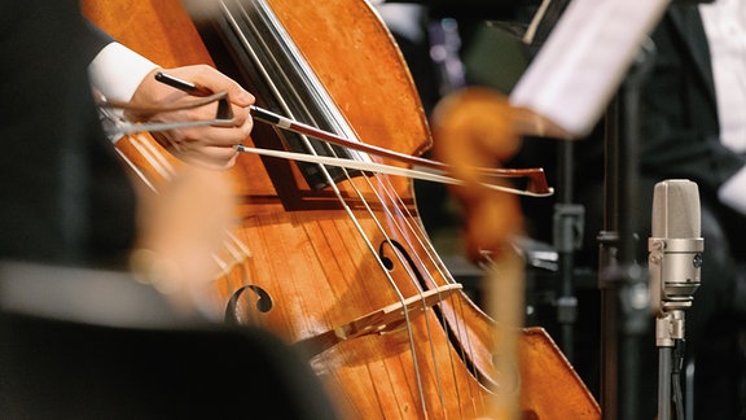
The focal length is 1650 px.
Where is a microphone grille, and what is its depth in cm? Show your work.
Position in the image: (676, 209)
Edges: (675, 179), (676, 237)
Size in the image = sqrt((676 - 675)^2 + (237 - 179)^2) = 58 px
Physical size: about 7.5 cm
Depth = focal length * physical size / size in the image = 1650 * 7.5 / 58 = 213.4 cm
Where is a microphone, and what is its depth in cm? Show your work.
Position in the image: (675, 252)
Edges: (668, 344), (678, 179)
Size in the image = sqrt((678 - 668)^2 + (344 - 179)^2) = 165 px
Physical size: about 21.3 cm
Depth = focal length * physical size / size in the image = 1650 * 21.3 / 165 = 213.0 cm
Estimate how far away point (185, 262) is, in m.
1.385
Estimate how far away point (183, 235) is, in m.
1.363
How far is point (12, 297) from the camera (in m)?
1.271
